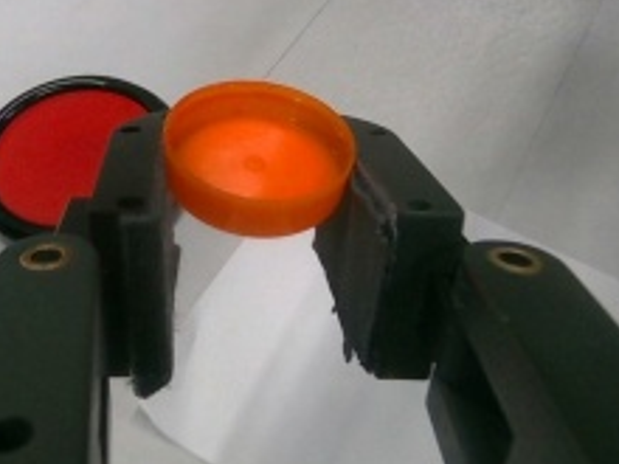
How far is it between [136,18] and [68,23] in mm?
28

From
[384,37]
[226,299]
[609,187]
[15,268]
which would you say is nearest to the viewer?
[15,268]

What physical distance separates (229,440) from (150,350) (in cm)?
8.7

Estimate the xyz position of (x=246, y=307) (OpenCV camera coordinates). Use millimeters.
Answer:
(-19, 22, 176)

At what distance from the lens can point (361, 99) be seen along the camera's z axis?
224 millimetres

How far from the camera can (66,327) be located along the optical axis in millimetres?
59

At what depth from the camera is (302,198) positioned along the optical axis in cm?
7.7

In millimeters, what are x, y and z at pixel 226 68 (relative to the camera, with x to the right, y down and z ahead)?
(-32, -62, 228)

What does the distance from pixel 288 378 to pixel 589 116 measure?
0.14 meters

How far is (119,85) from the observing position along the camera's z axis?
7.87 inches

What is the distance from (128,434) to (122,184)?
97mm

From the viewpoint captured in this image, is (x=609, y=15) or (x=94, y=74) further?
(x=609, y=15)

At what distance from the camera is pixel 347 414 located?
0.16 meters

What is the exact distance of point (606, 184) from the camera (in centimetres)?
21.3

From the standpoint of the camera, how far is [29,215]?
6.72 inches

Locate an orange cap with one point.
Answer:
(257, 156)

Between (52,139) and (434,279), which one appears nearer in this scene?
(434,279)

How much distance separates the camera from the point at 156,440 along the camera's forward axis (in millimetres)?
154
